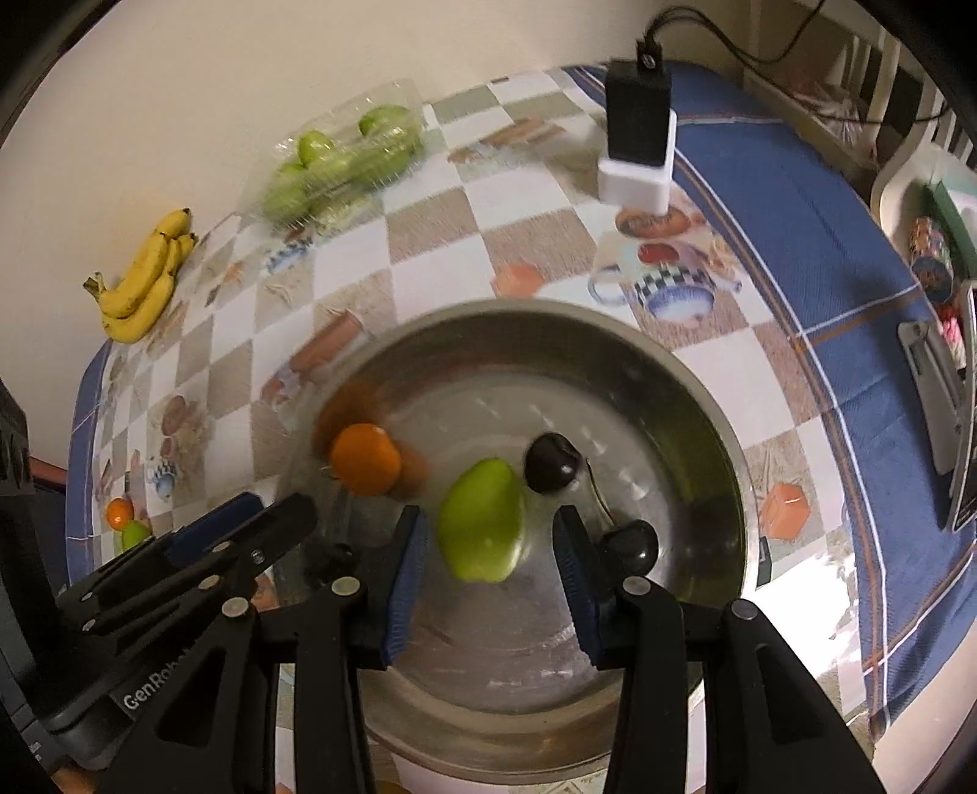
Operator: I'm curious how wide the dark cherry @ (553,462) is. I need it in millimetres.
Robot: The real width of the dark cherry @ (553,462) is roughly 28 mm.
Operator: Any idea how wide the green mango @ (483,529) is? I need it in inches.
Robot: To fit around the green mango @ (483,529), the fingers should spread 1.6 in.
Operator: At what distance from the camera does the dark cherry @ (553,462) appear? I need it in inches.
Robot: The dark cherry @ (553,462) is at a depth of 6.3 in.
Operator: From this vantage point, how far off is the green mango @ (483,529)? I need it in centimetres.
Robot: The green mango @ (483,529) has a depth from the camera of 15.5 cm.
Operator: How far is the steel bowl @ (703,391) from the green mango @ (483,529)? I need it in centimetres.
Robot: The distance of the steel bowl @ (703,391) from the green mango @ (483,529) is about 11.1 cm.
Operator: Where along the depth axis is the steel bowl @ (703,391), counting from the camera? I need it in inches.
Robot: Measured from the camera, the steel bowl @ (703,391) is 5.5 in away.
